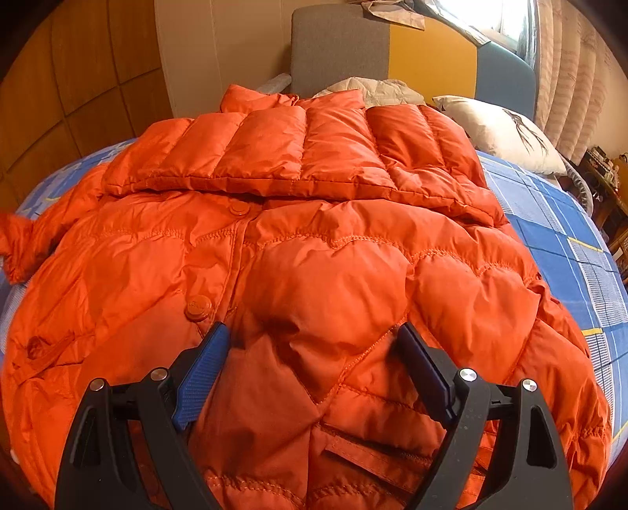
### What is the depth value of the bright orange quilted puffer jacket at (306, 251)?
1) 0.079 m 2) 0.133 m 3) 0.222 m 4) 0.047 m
2) 0.133 m

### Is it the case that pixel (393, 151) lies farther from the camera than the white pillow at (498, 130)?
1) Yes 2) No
2) No

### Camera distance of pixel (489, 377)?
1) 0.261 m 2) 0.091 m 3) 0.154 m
2) 0.091 m

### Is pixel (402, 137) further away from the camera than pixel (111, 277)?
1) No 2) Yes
2) Yes

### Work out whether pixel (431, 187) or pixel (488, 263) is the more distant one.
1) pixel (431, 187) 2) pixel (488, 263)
1) pixel (431, 187)

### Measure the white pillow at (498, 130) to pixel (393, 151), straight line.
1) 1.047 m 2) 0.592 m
2) 0.592 m

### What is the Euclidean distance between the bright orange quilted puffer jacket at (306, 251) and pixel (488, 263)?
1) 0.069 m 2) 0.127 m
2) 0.127 m

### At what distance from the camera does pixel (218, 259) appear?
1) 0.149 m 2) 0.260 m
1) 0.149 m

